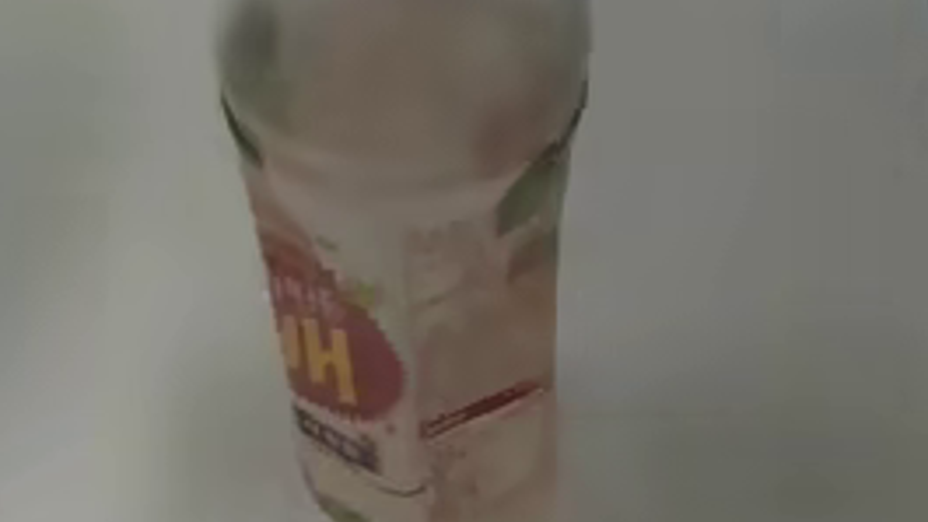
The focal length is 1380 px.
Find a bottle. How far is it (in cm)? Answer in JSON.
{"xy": [404, 176], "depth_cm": 23.3}
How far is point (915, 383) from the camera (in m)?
0.39
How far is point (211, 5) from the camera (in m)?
0.47
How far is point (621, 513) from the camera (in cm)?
36.4
